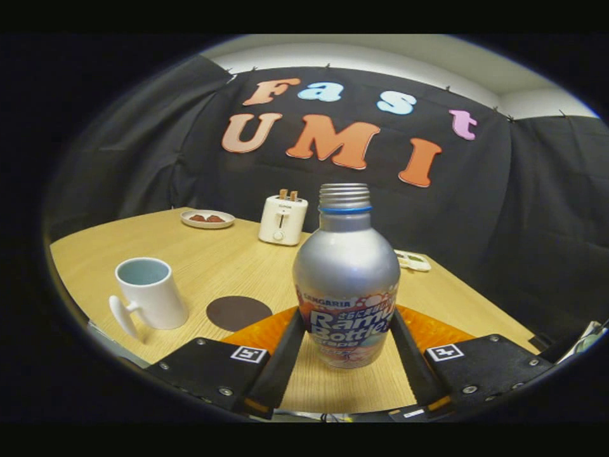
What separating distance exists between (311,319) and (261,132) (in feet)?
3.36

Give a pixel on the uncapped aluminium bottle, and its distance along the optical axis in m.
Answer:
(346, 279), 0.099 m

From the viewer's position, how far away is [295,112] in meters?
0.85

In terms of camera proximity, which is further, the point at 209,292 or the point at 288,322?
the point at 209,292

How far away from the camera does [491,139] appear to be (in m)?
0.63

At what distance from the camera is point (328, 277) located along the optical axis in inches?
4.04

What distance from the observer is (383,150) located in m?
0.80

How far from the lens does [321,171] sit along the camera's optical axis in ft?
2.88

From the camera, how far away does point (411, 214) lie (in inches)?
32.03

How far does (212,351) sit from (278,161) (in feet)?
3.09

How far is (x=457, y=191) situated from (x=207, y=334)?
3.465ft

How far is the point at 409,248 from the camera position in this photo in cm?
84.0

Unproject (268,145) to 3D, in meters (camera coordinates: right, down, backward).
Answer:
(-0.190, -0.460, -0.907)

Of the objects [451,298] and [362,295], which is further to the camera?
[451,298]

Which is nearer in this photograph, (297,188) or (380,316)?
(380,316)

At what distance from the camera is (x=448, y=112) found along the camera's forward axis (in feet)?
2.21

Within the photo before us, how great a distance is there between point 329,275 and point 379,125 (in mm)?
942

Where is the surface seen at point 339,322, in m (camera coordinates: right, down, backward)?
(0.018, 0.064, -0.108)
